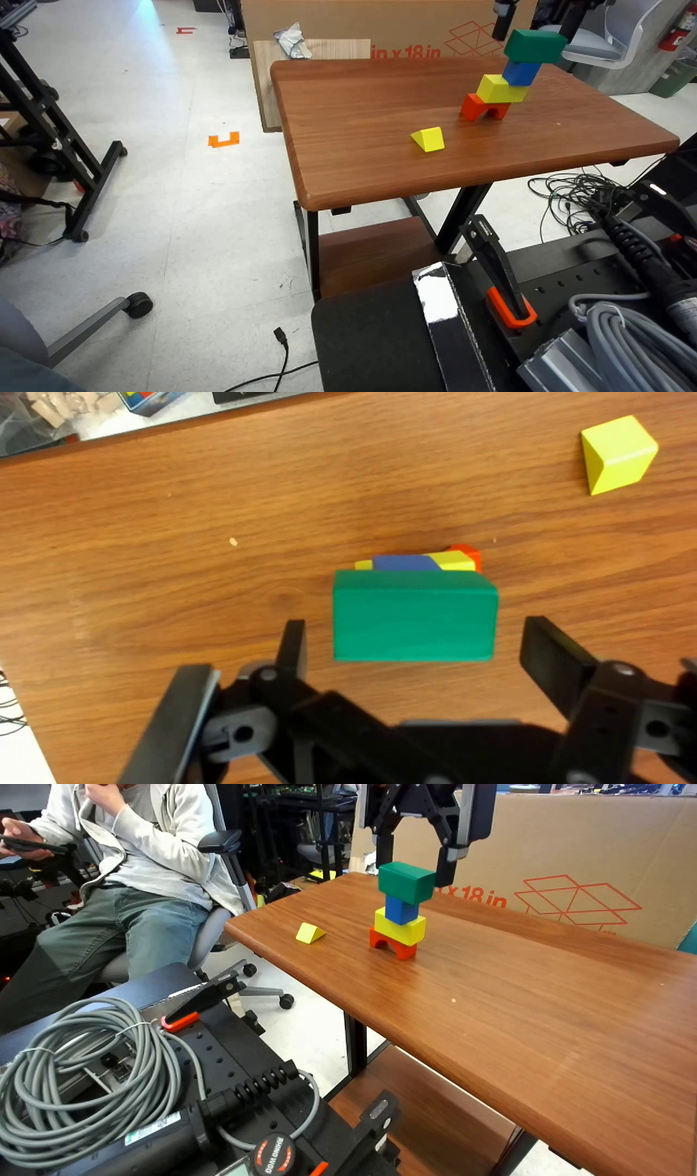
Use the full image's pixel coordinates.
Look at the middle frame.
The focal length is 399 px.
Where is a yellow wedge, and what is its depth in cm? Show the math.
Position in the image: (623, 452)
Edges: (609, 421), (629, 485)
Apparent size = √((629 − 609)² + (485 − 421)²) = 67 px
True size ≈ 3.9 cm
Distance = focal length × true size / apparent size = 399 × 3.9 / 67 = 23.2 cm
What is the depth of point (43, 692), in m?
0.297
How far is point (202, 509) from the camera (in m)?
0.254
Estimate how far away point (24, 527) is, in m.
0.260
